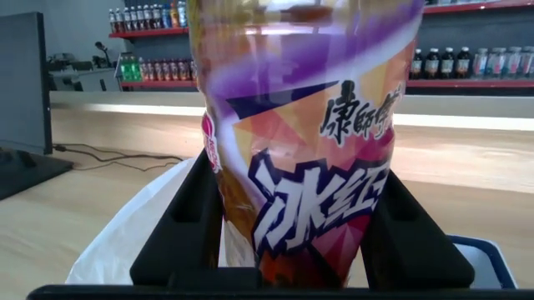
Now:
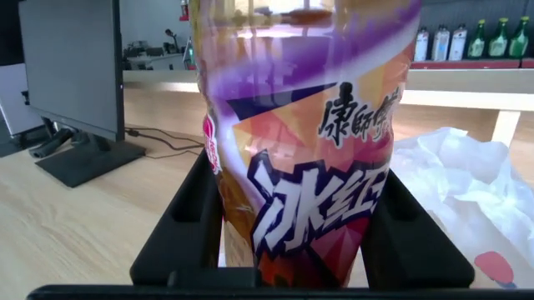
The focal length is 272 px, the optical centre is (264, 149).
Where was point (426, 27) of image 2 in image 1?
hidden
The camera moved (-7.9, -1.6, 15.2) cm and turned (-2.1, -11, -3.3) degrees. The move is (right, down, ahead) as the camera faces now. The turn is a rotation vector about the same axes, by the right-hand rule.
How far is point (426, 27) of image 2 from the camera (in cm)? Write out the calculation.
Match in image 1: hidden, so can't triangulate
Depth ~ 160.5 cm
